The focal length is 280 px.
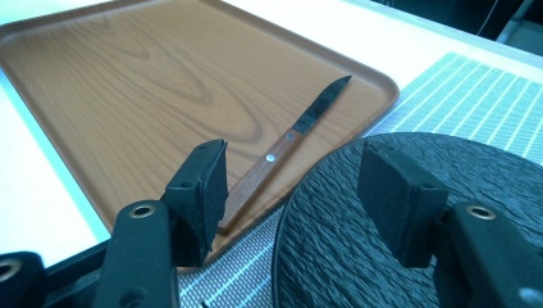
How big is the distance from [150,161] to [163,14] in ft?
0.888

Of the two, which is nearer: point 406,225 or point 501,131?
point 406,225

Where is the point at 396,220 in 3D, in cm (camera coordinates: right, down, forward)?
(3.7, 1.9, 8.1)

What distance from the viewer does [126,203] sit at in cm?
17.7

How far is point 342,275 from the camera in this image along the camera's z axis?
0.140 metres

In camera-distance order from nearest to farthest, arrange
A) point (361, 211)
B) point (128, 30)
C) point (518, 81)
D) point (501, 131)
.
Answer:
point (361, 211) → point (501, 131) → point (518, 81) → point (128, 30)

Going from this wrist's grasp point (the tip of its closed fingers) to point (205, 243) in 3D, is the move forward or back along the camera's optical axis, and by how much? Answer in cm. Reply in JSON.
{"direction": "back", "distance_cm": 3.3}

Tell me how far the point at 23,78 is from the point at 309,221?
301 mm

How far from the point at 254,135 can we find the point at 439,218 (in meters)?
0.164

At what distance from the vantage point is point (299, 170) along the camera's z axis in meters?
0.201

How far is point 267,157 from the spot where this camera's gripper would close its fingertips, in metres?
0.084

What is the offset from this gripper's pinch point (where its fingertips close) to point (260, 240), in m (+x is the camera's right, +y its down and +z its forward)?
(-0.015, 0.045, 0.054)

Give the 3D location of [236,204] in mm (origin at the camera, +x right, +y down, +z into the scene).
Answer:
(-21, 31, 168)

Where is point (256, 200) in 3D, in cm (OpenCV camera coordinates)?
(-0.9, 3.0, 18.0)

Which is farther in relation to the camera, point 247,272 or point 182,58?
point 182,58

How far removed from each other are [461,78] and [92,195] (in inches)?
14.24

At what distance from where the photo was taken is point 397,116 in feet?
0.826

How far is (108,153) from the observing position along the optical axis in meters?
0.205

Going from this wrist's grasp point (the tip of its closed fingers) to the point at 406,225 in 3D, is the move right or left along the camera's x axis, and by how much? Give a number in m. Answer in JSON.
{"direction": "right", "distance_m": 0.029}

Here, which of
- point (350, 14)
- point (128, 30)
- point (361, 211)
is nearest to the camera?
point (361, 211)

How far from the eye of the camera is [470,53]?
1.131 ft

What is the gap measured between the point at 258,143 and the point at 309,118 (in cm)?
4.9

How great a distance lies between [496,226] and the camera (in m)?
0.063

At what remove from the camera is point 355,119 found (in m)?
0.240

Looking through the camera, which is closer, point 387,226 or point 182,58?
point 387,226

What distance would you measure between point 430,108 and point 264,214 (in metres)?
0.198

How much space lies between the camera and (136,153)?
20.6 centimetres
